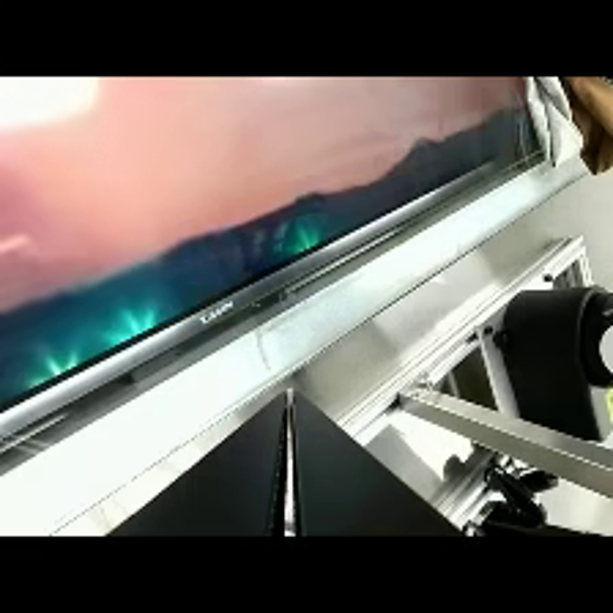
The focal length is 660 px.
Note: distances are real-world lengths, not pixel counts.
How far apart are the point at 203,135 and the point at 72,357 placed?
16.3 cm

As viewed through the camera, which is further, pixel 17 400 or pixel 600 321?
pixel 600 321

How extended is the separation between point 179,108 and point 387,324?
23.4 centimetres

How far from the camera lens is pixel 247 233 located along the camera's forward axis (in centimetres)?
44.7

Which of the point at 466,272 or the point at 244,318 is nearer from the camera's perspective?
the point at 244,318

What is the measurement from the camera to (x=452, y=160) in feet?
2.00

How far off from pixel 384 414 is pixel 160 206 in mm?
230

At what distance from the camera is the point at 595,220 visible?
0.79 meters

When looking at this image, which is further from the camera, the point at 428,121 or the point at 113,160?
the point at 428,121

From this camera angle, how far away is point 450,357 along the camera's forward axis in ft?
1.83

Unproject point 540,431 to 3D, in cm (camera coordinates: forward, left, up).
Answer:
(39.7, -15.4, -6.9)

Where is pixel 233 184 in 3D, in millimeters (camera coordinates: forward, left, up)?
(438, 34, 88)

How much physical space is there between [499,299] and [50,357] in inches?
16.69

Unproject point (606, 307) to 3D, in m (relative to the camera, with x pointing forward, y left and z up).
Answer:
(0.557, -0.271, 0.008)

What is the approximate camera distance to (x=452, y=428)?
17.84 inches

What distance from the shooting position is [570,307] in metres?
0.57

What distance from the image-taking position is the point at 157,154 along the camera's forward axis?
398 millimetres

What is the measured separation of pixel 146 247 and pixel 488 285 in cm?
36.9

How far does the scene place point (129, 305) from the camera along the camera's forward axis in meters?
0.39

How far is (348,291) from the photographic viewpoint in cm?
49.8

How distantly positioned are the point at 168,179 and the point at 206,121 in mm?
50
